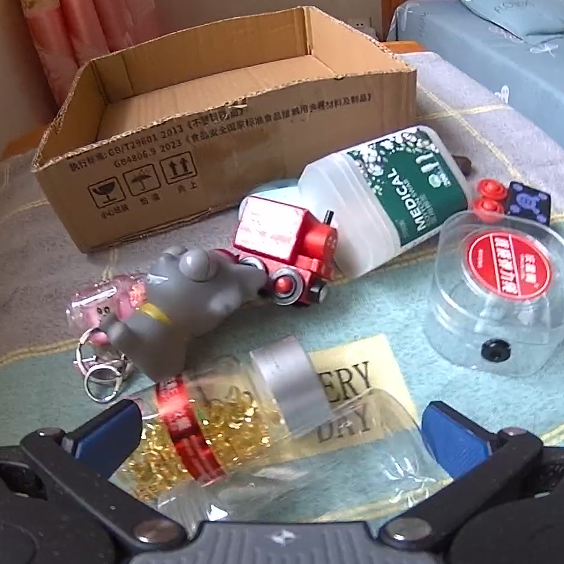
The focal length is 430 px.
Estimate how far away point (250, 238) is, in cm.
21.8
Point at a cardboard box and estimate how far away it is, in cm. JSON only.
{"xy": [164, 132], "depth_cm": 22.8}
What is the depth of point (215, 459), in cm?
15.1
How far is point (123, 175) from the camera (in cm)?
24.1
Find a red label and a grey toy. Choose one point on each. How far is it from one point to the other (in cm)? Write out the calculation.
Red label: pixel (506, 262), depth ≈ 18.2 cm
Grey toy: pixel (196, 288), depth ≈ 18.6 cm
Difference in the image plane ≈ 14.3 cm
Depth difference = 18.6 - 18.2 = 0.4 cm
Straight-line distance = √(difference in the image plane² + depth difference²) = √(14.3² + 0.4²) = 14.3 cm
